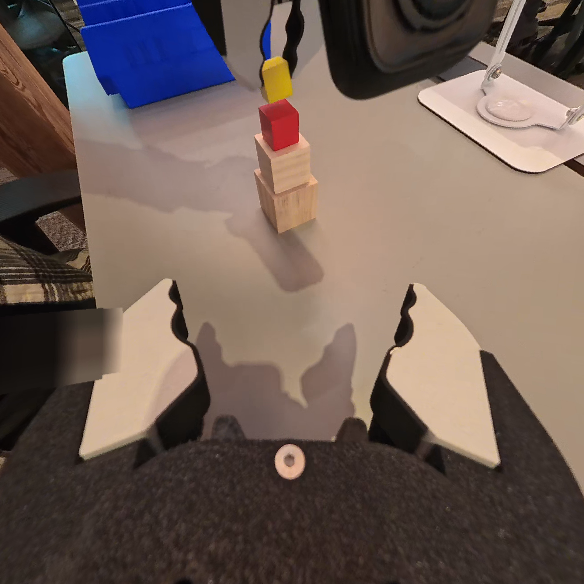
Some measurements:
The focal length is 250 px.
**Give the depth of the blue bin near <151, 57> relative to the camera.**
It's about 37.2 cm away.

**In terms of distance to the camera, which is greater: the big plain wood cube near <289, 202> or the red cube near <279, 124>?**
The big plain wood cube is further away.

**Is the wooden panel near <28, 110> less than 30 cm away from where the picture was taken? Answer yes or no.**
no

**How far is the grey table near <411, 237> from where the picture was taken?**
I'd say 27.6 cm.

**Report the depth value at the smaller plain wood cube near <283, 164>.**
22.0 cm or so.

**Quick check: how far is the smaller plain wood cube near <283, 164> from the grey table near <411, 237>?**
16.2 cm

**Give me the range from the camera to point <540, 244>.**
26.4 cm or so.

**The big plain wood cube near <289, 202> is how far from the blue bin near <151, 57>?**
Approximately 35.8 cm.

